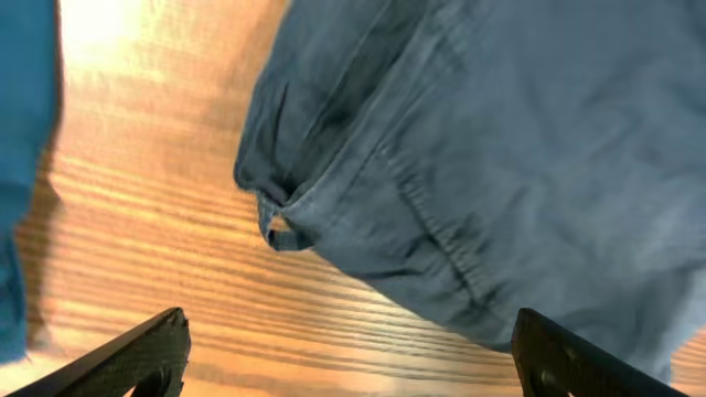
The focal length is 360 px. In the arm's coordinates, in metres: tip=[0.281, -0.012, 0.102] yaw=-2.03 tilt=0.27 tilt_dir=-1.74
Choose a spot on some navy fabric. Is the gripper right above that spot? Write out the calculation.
Navy fabric: at (28, 17)
Where the gripper would land: (299, 185)
Gap right in the picture ≈ -0.103 m
Gap up in the picture ≈ 0.081 m
Picture right, in the arm's axes = (cos(yaw), sin(yaw)) = (cos(-2.03), sin(-2.03)) = (-0.443, -0.896)
Picture up, in the arm's axes = (-sin(yaw), cos(yaw)) = (0.896, -0.443)
Move = gap right × picture right + gap up × picture up = -0.103 × (-0.443, -0.896) + 0.081 × (0.896, -0.443) = (0.118, 0.056) m
Goal = tip + move = (0.281, -0.012) + (0.118, 0.056) = (0.399, 0.044) m
Length of the move = √(0.118² + 0.056²) = 0.131 m
Lined up (within 0.02 m)? 0.131 ≥ 0.02, so no
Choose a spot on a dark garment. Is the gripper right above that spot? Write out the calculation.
Dark garment: at (471, 153)
Where the gripper would land: (299, 185)
Gap right in the picture ≈ 0.108 m
Gap up in the picture ≈ 0.011 m
Picture right, in the arm's axes = (cos(yaw), sin(yaw)) = (cos(-2.03), sin(-2.03)) = (-0.443, -0.896)
Picture up, in the arm's axes = (-sin(yaw), cos(yaw)) = (0.896, -0.443)
Move = gap right × picture right + gap up × picture up = 0.108 × (-0.443, -0.896) + 0.011 × (0.896, -0.443) = (-0.038, -0.102) m
Goal = tip + move = (0.281, -0.012) + (-0.038, -0.102) = (0.243, -0.114) m
Length of the move = √((-0.038)² + (-0.102)²) = 0.109 m
Lined up (within 0.02 m)? 0.109 ≥ 0.02, so no
